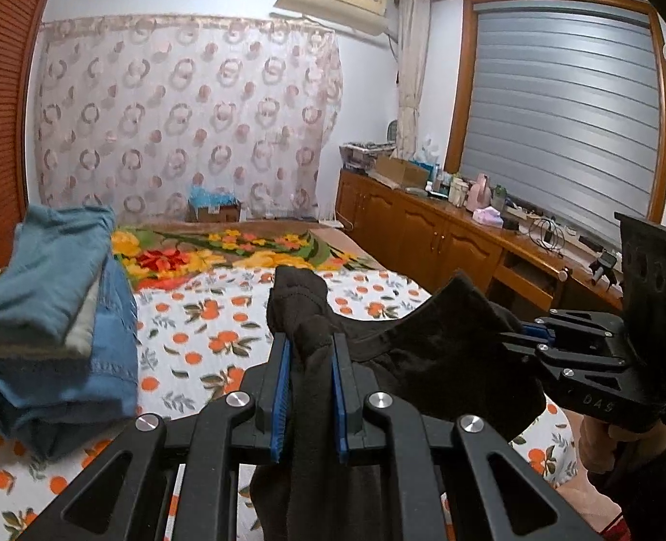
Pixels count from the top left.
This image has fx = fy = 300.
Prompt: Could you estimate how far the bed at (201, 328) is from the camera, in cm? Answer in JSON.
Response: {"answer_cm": 35.6}

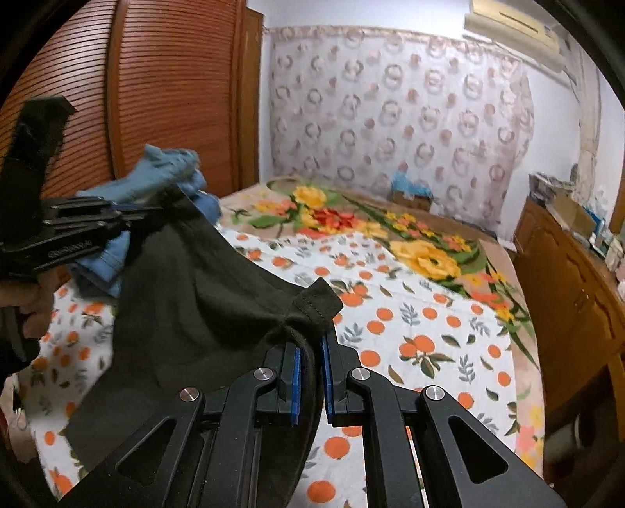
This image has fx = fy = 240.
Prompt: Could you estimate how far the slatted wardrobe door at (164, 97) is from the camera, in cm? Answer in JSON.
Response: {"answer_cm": 68.1}

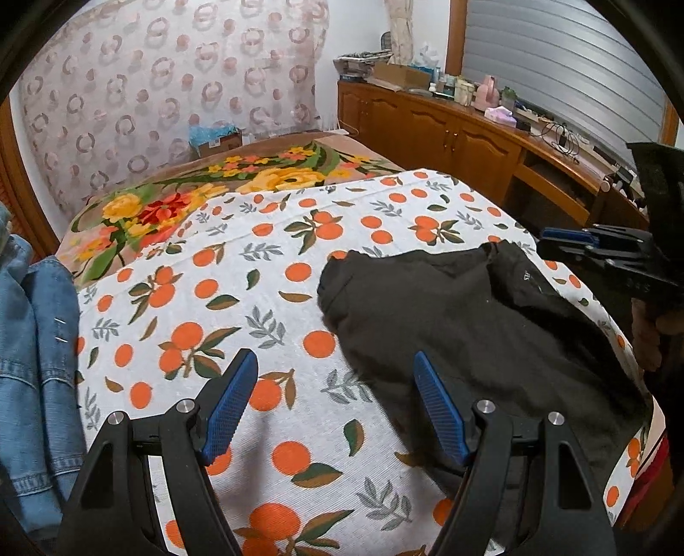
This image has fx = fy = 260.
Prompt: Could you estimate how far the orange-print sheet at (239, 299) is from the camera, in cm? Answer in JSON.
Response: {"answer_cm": 18.9}

